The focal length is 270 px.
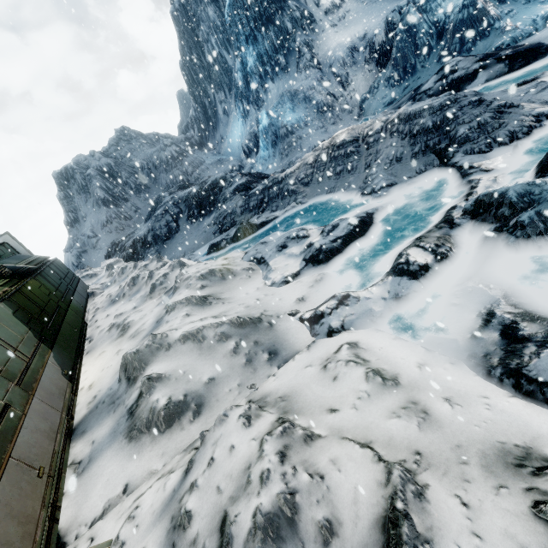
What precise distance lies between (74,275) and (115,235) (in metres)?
14.9

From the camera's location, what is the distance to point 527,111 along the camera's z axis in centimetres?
805

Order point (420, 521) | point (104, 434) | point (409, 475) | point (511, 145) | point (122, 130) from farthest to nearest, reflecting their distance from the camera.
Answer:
point (122, 130)
point (511, 145)
point (104, 434)
point (409, 475)
point (420, 521)

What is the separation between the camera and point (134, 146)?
35.8m

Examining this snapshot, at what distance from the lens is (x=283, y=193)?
14.2 metres

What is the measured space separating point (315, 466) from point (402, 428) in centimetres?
110

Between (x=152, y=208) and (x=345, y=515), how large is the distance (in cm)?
2824

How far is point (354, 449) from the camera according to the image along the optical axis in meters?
2.91

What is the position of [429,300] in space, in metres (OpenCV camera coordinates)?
(3.01, 0.51, 5.30)

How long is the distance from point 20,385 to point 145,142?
38.4 m

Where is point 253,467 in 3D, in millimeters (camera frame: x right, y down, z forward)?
(-218, 2093, 2971)

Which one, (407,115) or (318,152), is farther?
(318,152)

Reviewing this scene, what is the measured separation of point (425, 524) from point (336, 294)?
4.16 meters

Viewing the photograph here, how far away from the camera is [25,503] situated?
396 cm

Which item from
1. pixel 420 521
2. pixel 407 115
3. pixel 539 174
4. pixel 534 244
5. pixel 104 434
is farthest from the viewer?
pixel 407 115

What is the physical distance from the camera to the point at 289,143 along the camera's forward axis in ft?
71.4

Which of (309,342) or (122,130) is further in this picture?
(122,130)

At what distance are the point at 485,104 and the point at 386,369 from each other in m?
9.67

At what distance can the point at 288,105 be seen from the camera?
22.5 m

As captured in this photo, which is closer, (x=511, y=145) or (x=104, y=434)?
(x=104, y=434)

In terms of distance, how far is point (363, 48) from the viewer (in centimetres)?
2256

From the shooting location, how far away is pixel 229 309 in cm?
737

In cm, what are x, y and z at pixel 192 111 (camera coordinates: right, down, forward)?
(-1321, -2620, 4425)
